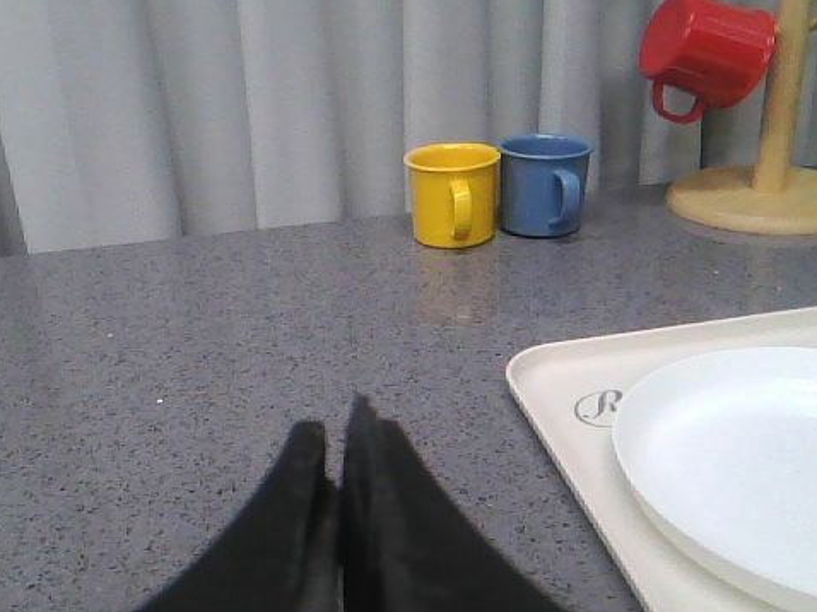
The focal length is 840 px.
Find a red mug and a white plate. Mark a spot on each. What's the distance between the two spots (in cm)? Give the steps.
Red mug: pixel (708, 48), depth ≈ 61.3 cm
White plate: pixel (756, 453), depth ≈ 39.5 cm
Gap across the image ≈ 26.1 cm
Depth gap = 61.3 - 39.5 = 21.8 cm
Total distance = sqrt(gap across the image^2 + depth gap^2) = sqrt(26.1^2 + 21.8^2) = 34.0 cm
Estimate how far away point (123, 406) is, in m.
0.482
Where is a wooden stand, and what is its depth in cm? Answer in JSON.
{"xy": [771, 197], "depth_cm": 69.4}
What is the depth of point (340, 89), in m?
0.726
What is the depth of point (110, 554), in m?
0.365
